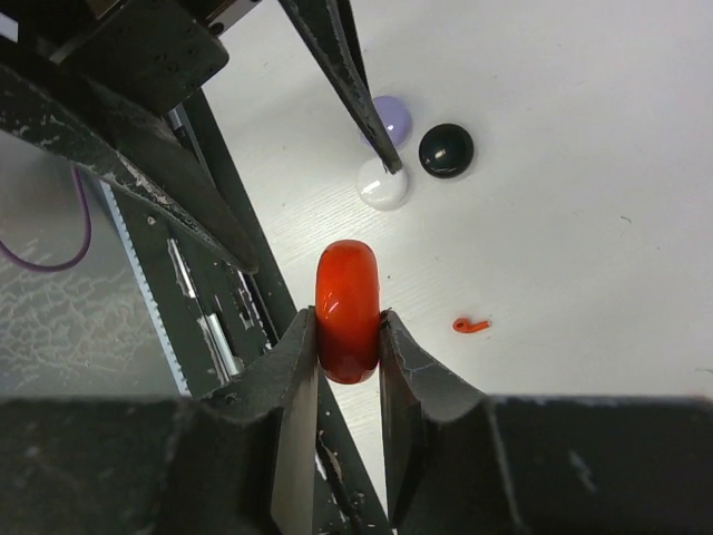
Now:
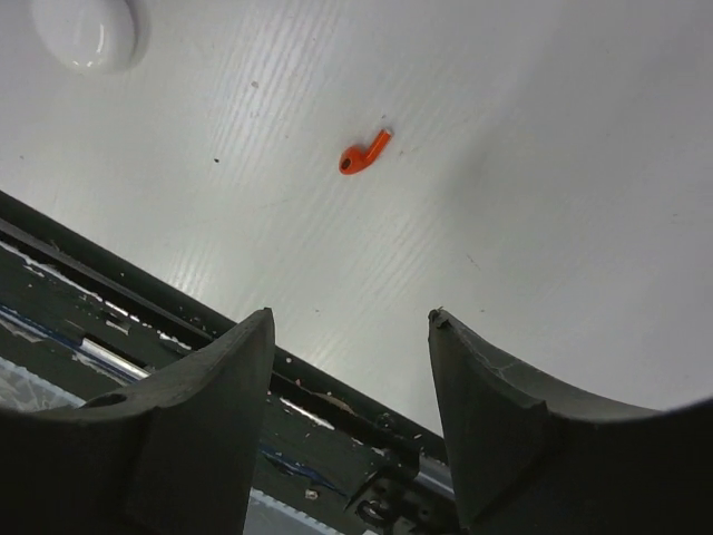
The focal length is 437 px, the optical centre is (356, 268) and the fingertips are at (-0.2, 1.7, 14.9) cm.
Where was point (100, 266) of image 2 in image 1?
[262, 281]
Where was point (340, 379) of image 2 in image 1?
[356, 445]
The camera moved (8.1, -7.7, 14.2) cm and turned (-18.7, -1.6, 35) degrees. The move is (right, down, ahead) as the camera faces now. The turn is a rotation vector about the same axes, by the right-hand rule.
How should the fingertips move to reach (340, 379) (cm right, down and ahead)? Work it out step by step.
In image 1: (356, 445)
Lens distortion: small
Corrected for the turn = (356, 445) rotated by (18.7, 1.6, -35) degrees = (421, 269)
Shift in y = 269 - 379 = -110 px
Pixels from centre = 269 - 268 = 1 px
Depth = (focal length * move down - pixels from centre * move ahead) / shift = (437 * (-7.7) - 1 * 14.2) / (-110) = (-3364.9 - 14.2) / (-110) = -3379.1 / (-110) = 30.7 cm
Right of the camera = (x - centre x) * depth / focal length = (340 - 356) * 30.7 / 437 = -1.1 cm
Down from the camera = (y - centre y) * depth / focal length = (379 - 268) * 30.7 / 437 = 7.8 cm
Offset = (right, down, depth) - fingertips = (-1.1, 7.8, 30.7) - (-0.2, 1.7, 14.9) = (-0.9, 6.1, 15.8) cm
Between the fingers? no
